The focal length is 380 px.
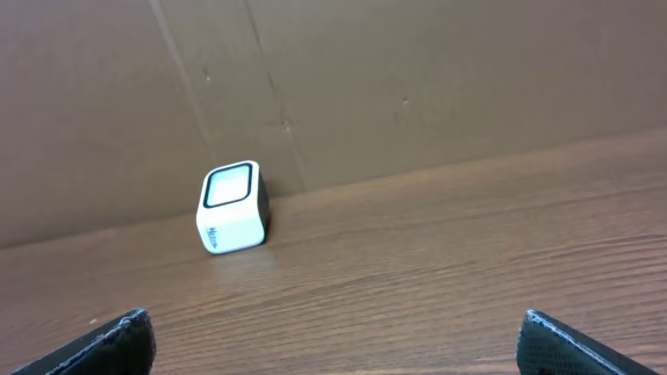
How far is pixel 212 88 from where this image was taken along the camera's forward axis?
60.9cm

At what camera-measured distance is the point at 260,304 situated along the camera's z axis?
1.345 feet

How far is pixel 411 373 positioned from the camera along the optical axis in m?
0.288

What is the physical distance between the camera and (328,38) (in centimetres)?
55.7

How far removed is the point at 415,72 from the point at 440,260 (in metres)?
0.298

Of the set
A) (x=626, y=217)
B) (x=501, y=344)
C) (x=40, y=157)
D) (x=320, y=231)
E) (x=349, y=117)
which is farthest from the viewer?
(x=40, y=157)

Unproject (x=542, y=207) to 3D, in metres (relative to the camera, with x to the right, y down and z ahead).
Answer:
(0.247, 0.023, 0.444)

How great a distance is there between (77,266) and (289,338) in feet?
1.536

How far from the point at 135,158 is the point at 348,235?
435mm

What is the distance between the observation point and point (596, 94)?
0.548 meters

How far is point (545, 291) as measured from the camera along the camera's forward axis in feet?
1.076

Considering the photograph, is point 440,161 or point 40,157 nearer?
point 440,161

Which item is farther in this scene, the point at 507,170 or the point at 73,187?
the point at 73,187

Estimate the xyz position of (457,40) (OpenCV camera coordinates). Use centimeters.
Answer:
(17.7, -21.1, 53.9)

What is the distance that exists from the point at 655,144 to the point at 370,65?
1.345 feet

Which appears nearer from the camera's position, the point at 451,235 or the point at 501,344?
the point at 501,344

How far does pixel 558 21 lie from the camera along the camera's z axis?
51.5 centimetres

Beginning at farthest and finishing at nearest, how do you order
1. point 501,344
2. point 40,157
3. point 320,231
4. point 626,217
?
point 40,157 > point 320,231 > point 626,217 > point 501,344

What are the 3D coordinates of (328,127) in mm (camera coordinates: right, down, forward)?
(-8, -98, 614)

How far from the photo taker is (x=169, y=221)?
0.700 m

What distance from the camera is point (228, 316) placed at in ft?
1.331

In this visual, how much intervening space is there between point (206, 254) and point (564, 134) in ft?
1.869

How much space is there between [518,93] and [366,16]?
0.252 meters
